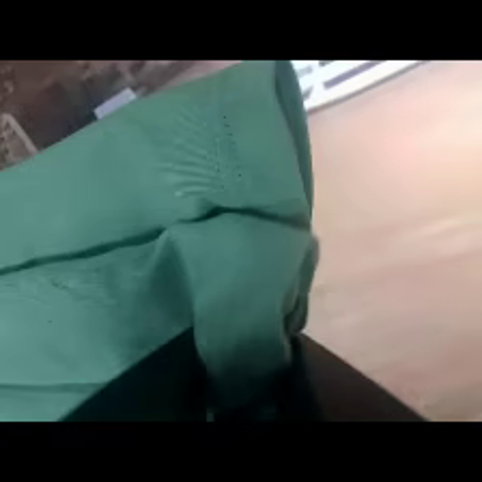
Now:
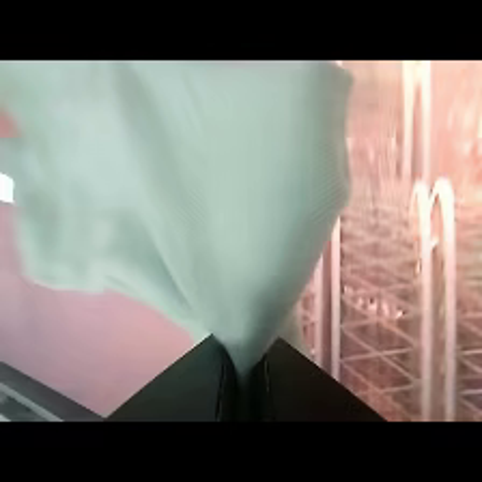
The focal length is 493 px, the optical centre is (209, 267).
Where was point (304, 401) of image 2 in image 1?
on the gripper
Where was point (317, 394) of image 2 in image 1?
on the gripper
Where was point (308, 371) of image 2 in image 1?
on the gripper
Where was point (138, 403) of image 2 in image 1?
on the gripper
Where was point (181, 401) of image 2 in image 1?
on the gripper
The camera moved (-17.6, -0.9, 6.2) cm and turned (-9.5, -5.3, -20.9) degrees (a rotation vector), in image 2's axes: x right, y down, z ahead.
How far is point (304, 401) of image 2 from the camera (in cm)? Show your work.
In image 1: it moves with the camera, so can't triangulate
Depth by eye ≈ 10.9 cm
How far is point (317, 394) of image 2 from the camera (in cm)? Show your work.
In image 1: it moves with the camera, so can't triangulate
Depth by eye ≈ 11.3 cm
